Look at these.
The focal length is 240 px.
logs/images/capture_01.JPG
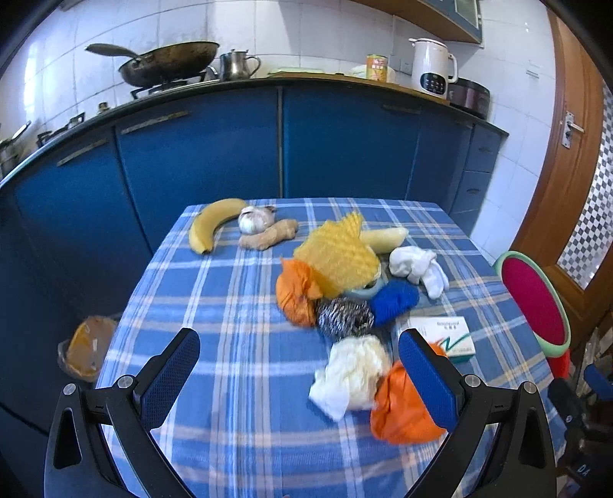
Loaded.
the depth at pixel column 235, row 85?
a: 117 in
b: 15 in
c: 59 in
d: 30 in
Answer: b
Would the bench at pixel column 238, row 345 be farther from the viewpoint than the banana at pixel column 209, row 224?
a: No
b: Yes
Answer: a
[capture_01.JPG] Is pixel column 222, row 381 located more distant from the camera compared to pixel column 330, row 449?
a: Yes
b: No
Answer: a
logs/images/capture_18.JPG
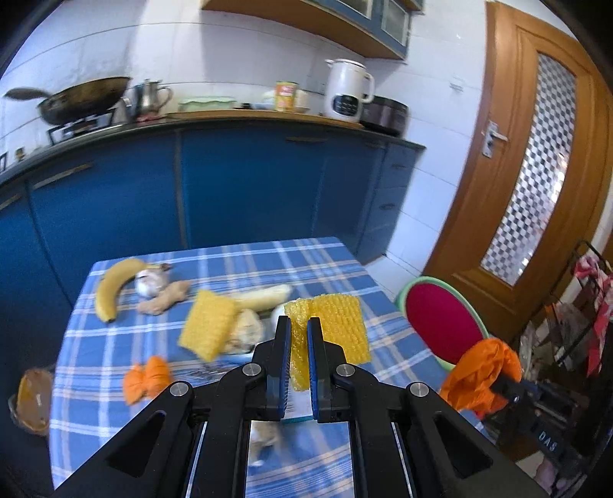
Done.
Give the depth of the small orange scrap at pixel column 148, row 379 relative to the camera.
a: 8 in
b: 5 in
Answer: a
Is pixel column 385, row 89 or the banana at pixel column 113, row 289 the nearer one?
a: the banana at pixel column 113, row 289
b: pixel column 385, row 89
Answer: a
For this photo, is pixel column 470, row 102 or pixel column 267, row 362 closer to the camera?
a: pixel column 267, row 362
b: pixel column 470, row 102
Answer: a
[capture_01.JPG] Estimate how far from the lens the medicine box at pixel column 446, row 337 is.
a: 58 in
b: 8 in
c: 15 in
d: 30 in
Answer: b
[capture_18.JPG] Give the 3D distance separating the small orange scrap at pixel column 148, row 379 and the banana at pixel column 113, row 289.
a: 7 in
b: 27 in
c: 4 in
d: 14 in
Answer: a
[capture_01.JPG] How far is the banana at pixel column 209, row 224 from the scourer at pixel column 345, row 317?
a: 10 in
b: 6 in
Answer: a
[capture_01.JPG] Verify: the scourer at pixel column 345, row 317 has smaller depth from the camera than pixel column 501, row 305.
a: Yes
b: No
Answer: a
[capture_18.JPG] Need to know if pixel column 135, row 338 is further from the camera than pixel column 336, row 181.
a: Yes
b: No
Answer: b
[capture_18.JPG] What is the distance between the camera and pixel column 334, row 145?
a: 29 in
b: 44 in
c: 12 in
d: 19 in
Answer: a
